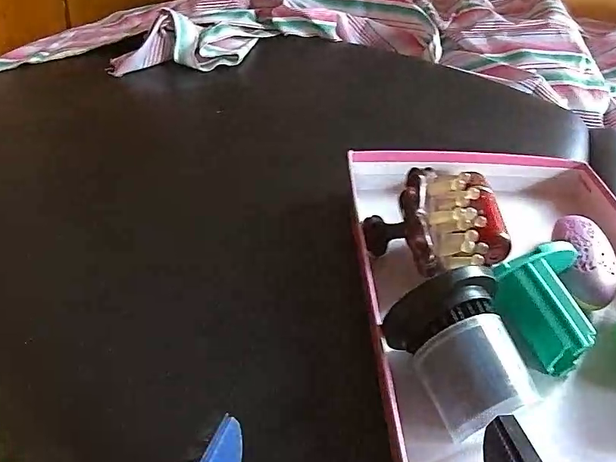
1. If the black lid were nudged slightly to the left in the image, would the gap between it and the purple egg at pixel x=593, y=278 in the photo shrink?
no
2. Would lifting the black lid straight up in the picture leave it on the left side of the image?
no
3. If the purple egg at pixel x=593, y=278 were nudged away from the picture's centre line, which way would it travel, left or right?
right
